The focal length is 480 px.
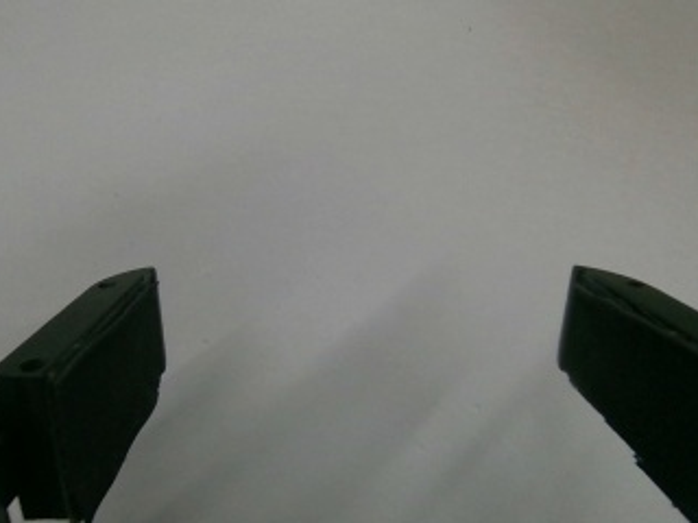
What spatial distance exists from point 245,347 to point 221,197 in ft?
0.171

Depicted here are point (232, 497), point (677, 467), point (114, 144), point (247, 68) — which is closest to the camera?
point (677, 467)

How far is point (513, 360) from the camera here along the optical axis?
0.135m

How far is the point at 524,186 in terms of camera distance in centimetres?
17.2

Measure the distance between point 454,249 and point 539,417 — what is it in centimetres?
5.4

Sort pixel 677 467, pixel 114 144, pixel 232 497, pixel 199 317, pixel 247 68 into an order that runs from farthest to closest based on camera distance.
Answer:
pixel 247 68, pixel 114 144, pixel 199 317, pixel 232 497, pixel 677 467

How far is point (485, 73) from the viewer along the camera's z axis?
0.671 ft

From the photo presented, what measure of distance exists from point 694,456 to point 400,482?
6.2 cm

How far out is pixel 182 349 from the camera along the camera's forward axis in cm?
12.2

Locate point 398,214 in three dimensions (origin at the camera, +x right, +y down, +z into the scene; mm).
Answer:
(16, -15, 157)

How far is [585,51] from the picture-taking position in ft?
0.736

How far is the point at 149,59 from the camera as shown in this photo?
0.180 m

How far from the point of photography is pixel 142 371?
7.9 centimetres

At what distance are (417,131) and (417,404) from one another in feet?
0.334

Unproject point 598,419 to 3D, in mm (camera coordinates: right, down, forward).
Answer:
(65, 42, 130)

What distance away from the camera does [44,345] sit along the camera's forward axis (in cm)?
6.2

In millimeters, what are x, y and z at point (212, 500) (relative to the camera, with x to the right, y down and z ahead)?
(-31, 54, 105)

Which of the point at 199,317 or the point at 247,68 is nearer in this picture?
the point at 199,317

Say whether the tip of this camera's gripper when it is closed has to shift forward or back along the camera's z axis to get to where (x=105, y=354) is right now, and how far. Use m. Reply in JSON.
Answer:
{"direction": "back", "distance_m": 0.046}

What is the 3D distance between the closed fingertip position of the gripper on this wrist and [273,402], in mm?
34

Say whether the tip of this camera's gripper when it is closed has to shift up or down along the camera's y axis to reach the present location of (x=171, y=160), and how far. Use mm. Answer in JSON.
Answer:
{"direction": "up", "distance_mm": 42}

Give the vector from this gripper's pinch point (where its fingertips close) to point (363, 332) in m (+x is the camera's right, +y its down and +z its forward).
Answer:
(0.004, 0.012, 0.018)

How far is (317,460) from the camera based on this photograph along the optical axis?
0.113 meters

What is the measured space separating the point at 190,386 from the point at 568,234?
128 mm

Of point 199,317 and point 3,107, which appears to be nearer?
point 199,317

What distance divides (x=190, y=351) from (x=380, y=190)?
0.081 m

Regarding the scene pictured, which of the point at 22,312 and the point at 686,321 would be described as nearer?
the point at 686,321
